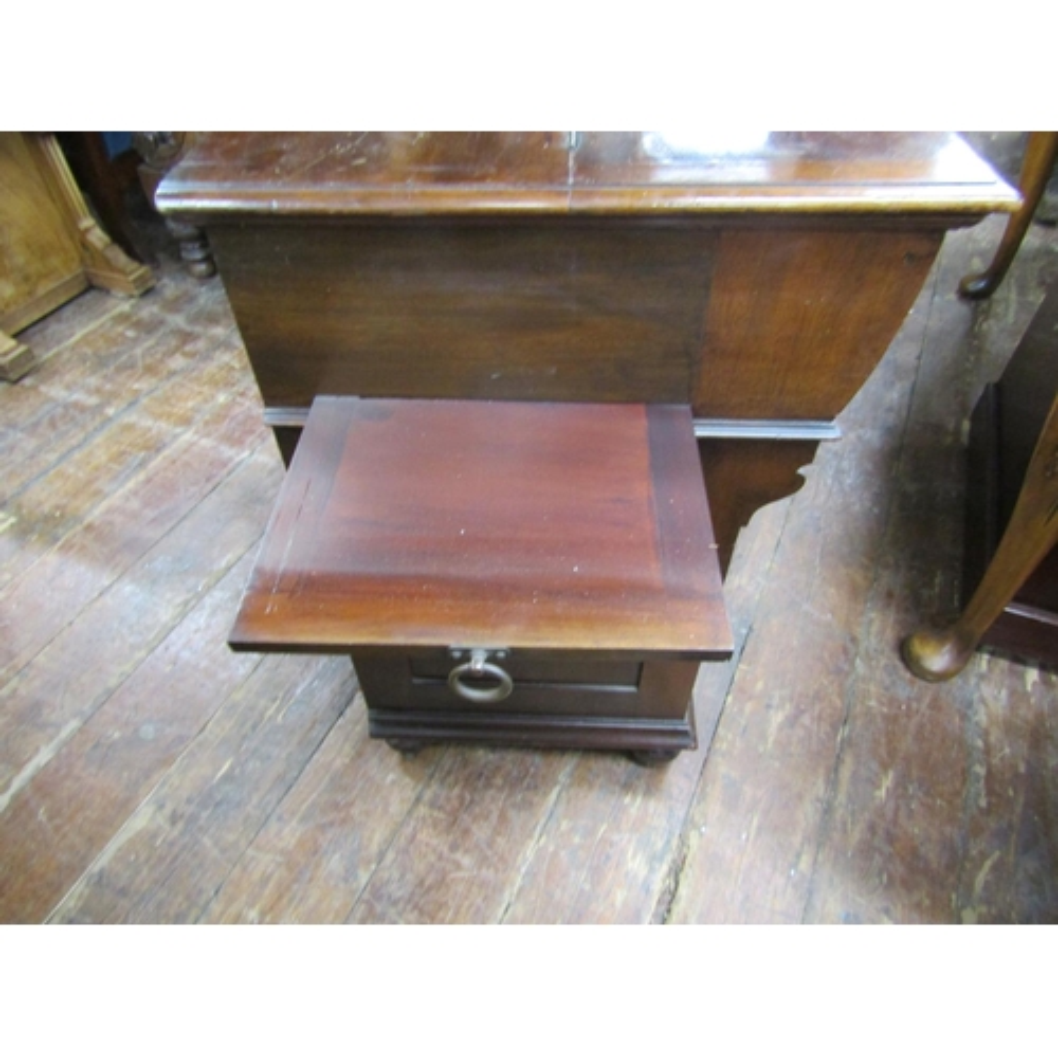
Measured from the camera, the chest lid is 84 centimetres away.
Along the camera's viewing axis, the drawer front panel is 97 centimetres out.
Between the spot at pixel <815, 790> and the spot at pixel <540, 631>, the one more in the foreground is the spot at pixel <540, 631>.
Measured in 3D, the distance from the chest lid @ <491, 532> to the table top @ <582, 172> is 32 centimetres.
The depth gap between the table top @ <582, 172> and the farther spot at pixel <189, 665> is 41 centimetres.
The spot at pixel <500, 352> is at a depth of 92 centimetres.
